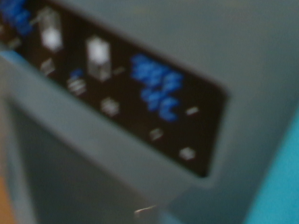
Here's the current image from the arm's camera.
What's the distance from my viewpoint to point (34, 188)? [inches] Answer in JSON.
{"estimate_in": 9.7}
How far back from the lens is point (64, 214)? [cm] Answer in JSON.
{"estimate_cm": 28.5}
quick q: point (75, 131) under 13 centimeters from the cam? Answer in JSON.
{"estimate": false}
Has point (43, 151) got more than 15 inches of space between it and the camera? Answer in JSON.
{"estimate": false}
